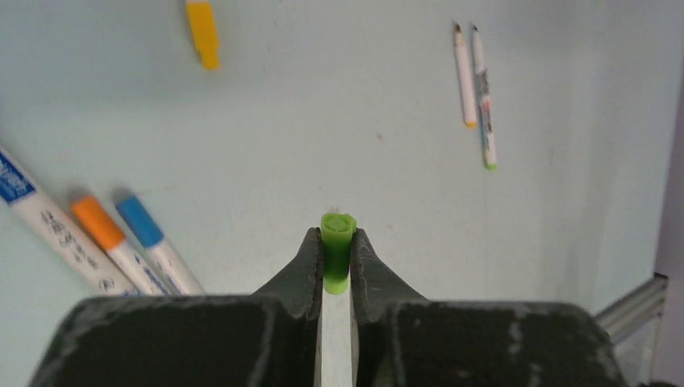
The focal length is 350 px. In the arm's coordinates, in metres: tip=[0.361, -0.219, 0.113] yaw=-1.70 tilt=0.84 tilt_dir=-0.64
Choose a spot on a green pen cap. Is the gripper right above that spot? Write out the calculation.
Green pen cap: pixel (338, 225)
Spot straight below the gripper: (267, 196)
Offset right in the image ~ -0.009 m (measured parallel to the ground, though from here the point appears right of the landing spot)
Offset up in the image ~ 0.010 m (measured parallel to the ground, though from here the point appears below the landing spot)
Image right, in the arm's axes = (cos(yaw), sin(yaw)) = (cos(-1.70), sin(-1.70)) = (-0.129, -0.992)
Image up, in the arm's axes = (-sin(yaw), cos(yaw)) = (0.992, -0.129)
Move = offset right * image right + offset up * image up = -0.009 * (-0.129, -0.992) + 0.010 * (0.992, -0.129) = (0.011, 0.008) m
Target = tip + move = (0.361, -0.219) + (0.011, 0.008) = (0.372, -0.211) m
Distance to move = sqrt(0.011**2 + 0.008**2) = 0.014 m
Lined up (within 0.02 m)? 0.014 < 0.02, so yes
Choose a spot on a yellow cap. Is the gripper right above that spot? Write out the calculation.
Yellow cap: pixel (210, 35)
Spot straight below the gripper: (267, 196)
Offset right in the image ~ -0.033 m
Offset up in the image ~ 0.098 m
Image right, in the arm's axes = (cos(yaw), sin(yaw)) = (cos(-1.70), sin(-1.70)) = (-0.129, -0.992)
Image up, in the arm's axes = (-sin(yaw), cos(yaw)) = (0.992, -0.129)
Move = offset right * image right + offset up * image up = -0.033 * (-0.129, -0.992) + 0.098 * (0.992, -0.129) = (0.101, 0.020) m
Target = tip + move = (0.361, -0.219) + (0.101, 0.020) = (0.462, -0.199) m
Distance to move = sqrt(0.101**2 + 0.020**2) = 0.103 m
Lined up (within 0.02 m)? 0.103 >= 0.02, so no
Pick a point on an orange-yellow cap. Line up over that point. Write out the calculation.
Orange-yellow cap: pixel (96, 221)
Spot straight below the gripper: (267, 196)
Offset right in the image ~ -0.097 m
Offset up in the image ~ -0.003 m
Image right, in the arm's axes = (cos(yaw), sin(yaw)) = (cos(-1.70), sin(-1.70)) = (-0.129, -0.992)
Image up, in the arm's axes = (-sin(yaw), cos(yaw)) = (0.992, -0.129)
Move = offset right * image right + offset up * image up = -0.097 * (-0.129, -0.992) + (-0.003) * (0.992, -0.129) = (0.010, 0.097) m
Target = tip + move = (0.361, -0.219) + (0.010, 0.097) = (0.371, -0.122) m
Distance to move = sqrt(0.010**2 + 0.097**2) = 0.098 m
Lined up to begin with (within 0.02 m)? 0.098 >= 0.02, so no
